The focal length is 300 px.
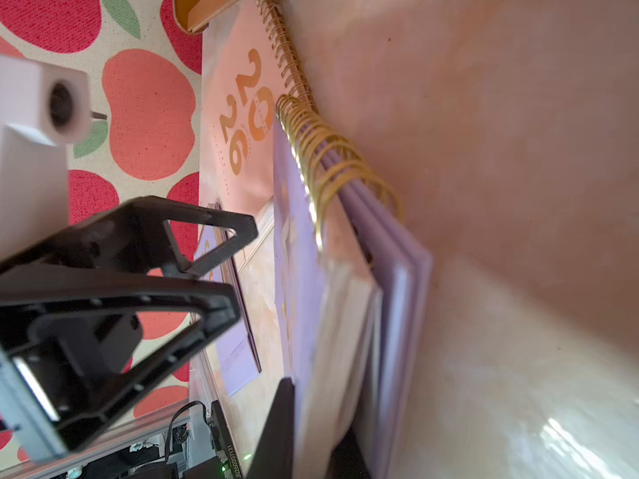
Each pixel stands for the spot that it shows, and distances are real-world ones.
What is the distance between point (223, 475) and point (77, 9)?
0.612m

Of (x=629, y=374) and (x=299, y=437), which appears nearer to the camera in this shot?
(x=299, y=437)

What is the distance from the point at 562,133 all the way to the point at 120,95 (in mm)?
533

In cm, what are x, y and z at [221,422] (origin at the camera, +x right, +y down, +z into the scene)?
(-14.9, 25.7, 45.1)

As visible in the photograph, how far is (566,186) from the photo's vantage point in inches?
3.65

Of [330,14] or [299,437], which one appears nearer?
[299,437]

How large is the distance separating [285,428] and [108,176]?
53.3 cm

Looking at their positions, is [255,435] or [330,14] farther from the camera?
[255,435]

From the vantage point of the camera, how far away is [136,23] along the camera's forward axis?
1.317 feet

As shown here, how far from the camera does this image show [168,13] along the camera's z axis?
1.370 ft

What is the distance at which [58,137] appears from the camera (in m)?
0.116

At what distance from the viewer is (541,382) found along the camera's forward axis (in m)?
0.104

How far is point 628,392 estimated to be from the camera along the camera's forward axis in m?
0.088

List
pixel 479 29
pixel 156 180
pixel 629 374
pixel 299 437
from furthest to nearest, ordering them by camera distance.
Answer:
pixel 156 180 > pixel 479 29 > pixel 629 374 > pixel 299 437

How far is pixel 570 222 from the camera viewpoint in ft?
0.305

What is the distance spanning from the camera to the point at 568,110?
0.296 ft

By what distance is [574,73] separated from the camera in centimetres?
8.8

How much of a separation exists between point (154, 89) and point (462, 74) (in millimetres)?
488

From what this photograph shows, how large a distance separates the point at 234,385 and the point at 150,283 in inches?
12.79

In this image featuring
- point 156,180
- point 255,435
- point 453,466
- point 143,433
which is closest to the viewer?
point 453,466

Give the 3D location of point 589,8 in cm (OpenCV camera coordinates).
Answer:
(7.4, -5.9, 8.4)

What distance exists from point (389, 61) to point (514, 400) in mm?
138

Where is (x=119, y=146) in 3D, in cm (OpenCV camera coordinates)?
(-32.3, -13.9, 45.3)
